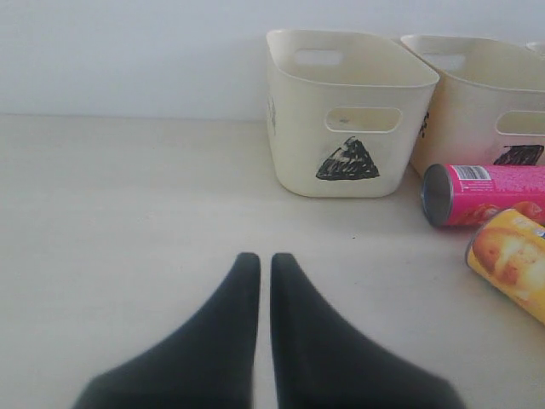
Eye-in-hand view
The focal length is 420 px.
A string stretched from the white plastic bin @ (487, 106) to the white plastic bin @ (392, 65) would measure 154 millimetres.
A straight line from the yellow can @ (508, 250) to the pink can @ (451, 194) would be 82 millimetres long.
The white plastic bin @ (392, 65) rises 144 millimetres from the tabletop.
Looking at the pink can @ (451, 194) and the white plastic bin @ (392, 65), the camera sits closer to the pink can.
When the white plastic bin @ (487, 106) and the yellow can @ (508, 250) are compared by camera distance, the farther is the white plastic bin.
